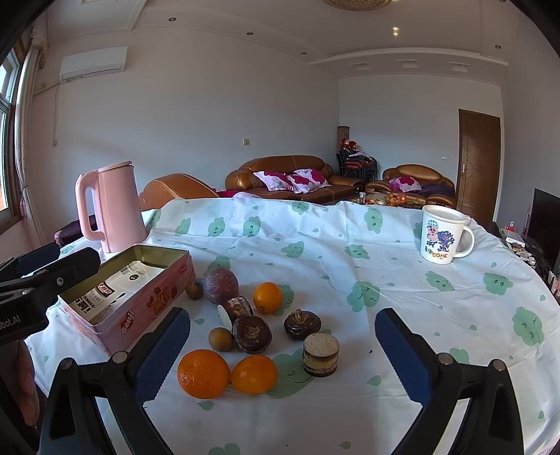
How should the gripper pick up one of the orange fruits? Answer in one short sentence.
Close gently around its sides so the fruit isn't crushed.
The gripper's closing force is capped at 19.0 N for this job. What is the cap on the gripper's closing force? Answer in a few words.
19.0 N
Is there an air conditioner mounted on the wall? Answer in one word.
Yes
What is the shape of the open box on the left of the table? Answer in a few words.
Rectangular with an open top
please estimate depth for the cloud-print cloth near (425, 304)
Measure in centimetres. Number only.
24.9
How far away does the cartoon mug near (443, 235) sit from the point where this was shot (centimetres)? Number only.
32.8
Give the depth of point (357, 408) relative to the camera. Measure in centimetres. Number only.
13.0
